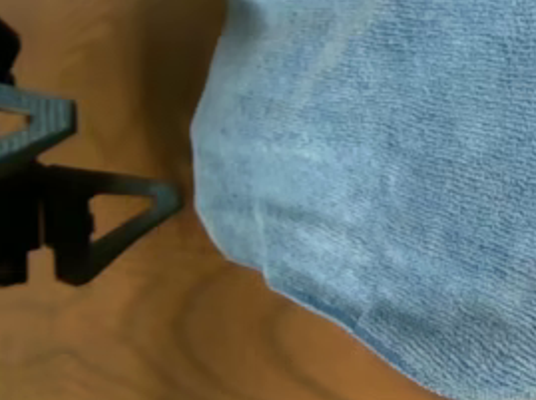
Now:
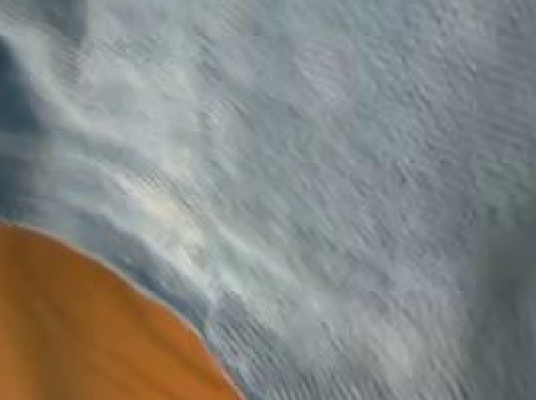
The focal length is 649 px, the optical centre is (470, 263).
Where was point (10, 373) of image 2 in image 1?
out of view
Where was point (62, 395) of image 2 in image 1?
out of view
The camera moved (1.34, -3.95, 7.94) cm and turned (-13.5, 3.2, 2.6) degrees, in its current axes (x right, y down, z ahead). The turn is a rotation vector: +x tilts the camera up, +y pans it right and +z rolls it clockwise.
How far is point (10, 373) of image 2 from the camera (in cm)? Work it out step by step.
Match in image 1: out of view, so can't triangulate
Depth ~ 38.5 cm
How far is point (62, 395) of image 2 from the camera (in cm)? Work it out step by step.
Match in image 1: out of view, so can't triangulate
Depth ~ 32.1 cm
